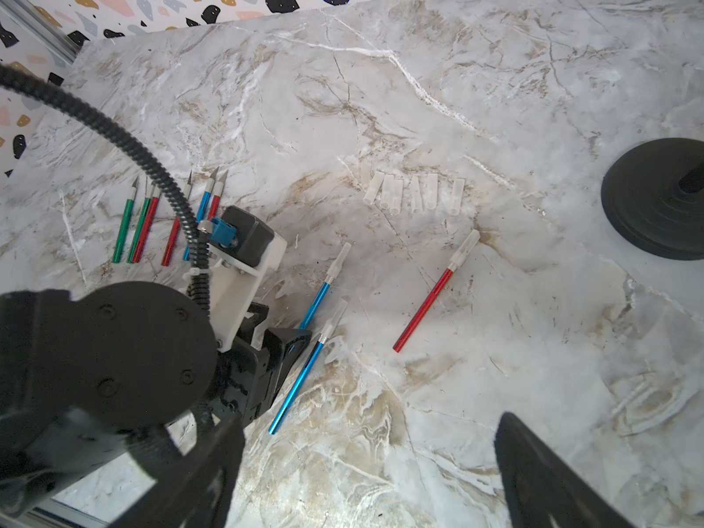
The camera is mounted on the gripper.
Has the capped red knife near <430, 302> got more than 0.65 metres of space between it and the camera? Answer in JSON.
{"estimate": false}
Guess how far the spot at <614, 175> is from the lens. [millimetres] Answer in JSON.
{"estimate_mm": 276}
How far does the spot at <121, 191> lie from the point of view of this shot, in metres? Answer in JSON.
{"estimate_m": 0.486}
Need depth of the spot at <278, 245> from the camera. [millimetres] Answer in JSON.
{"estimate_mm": 235}
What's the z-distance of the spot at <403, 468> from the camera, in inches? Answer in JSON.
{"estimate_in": 10.3}
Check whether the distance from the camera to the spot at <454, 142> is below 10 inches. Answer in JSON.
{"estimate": false}
